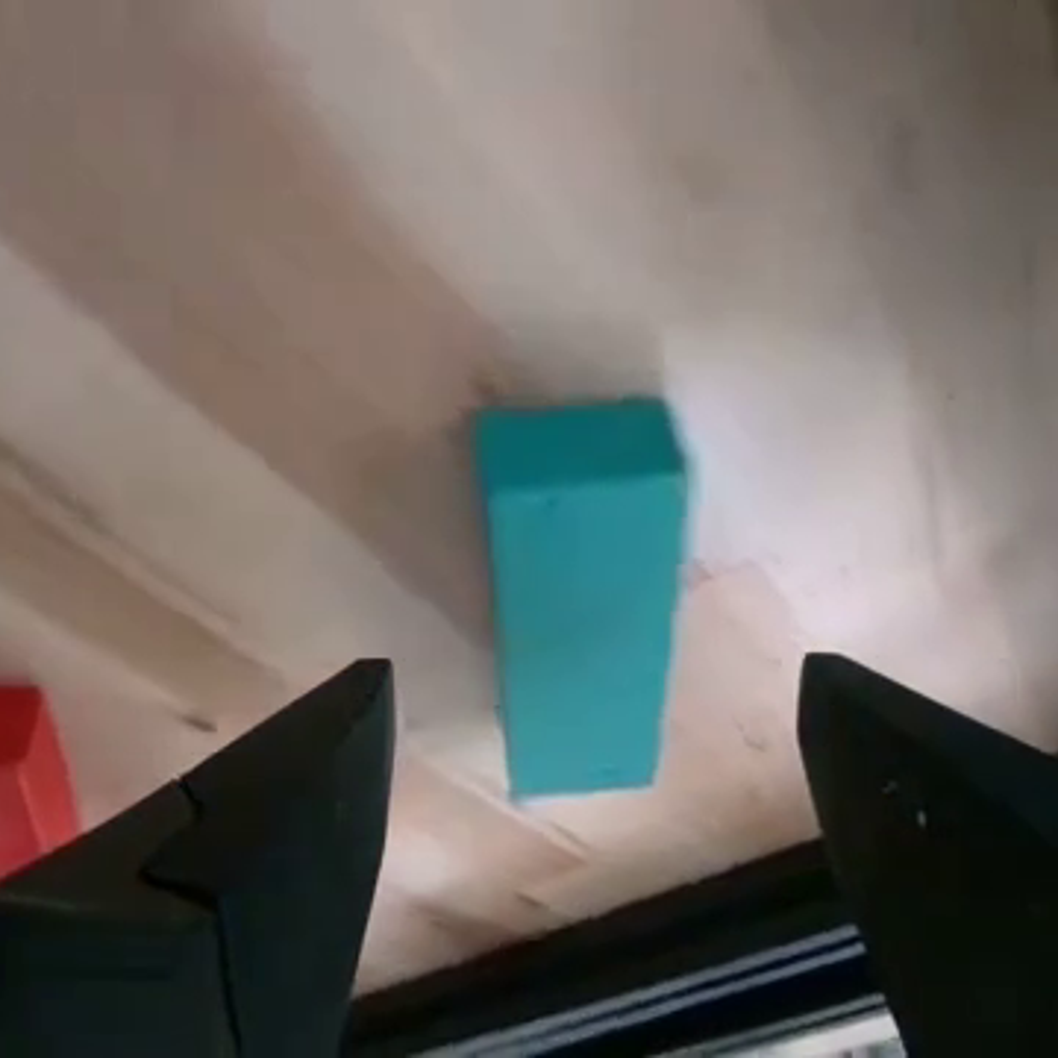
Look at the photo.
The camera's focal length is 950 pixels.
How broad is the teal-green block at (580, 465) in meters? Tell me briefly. The true width of the teal-green block at (580, 465) is 0.023 m.
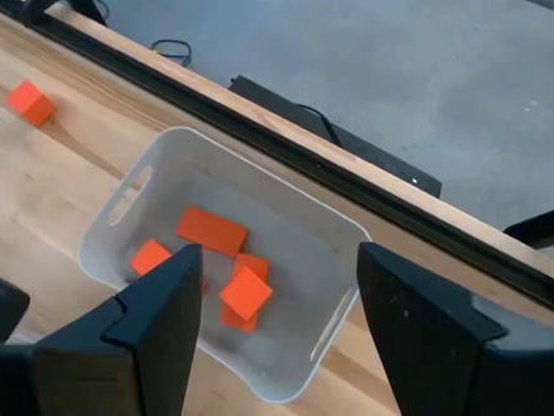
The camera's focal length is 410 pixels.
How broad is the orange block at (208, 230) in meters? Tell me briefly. The true width of the orange block at (208, 230) is 0.028 m.
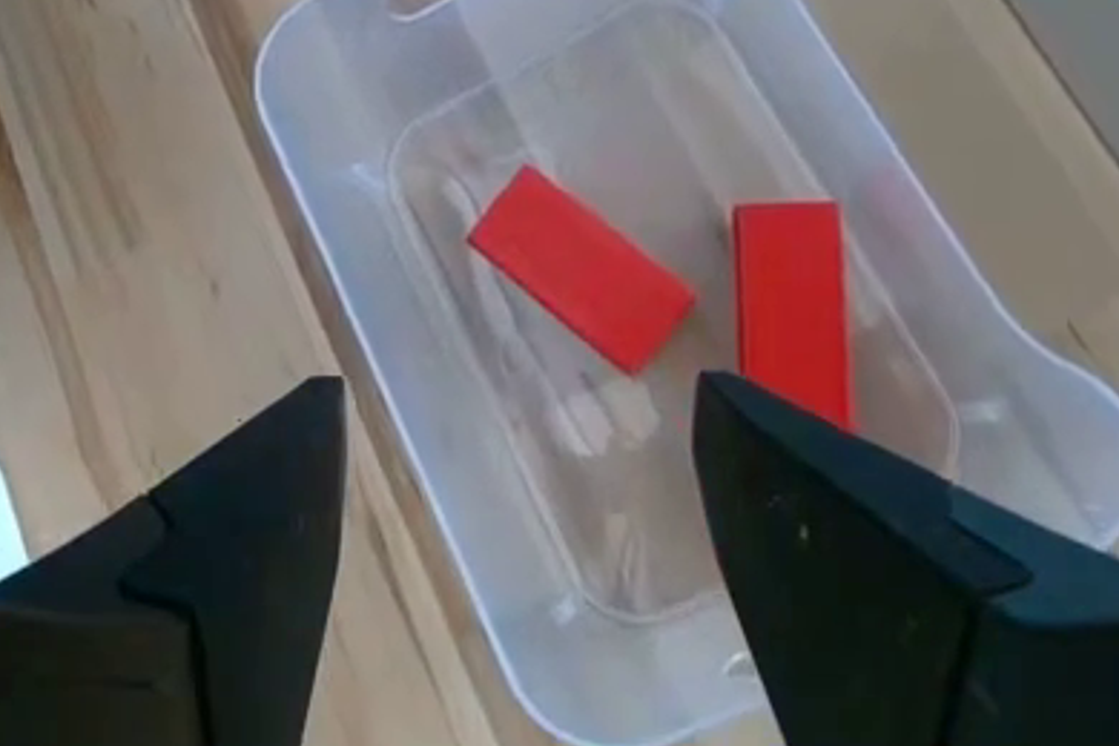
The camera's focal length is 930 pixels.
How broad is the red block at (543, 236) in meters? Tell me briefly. The true width of the red block at (543, 236) is 0.028 m.
